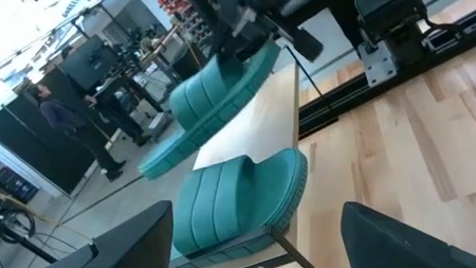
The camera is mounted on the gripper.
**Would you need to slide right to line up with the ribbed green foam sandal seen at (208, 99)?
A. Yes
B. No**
B

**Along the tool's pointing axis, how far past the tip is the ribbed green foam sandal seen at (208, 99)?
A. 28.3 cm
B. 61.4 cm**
A

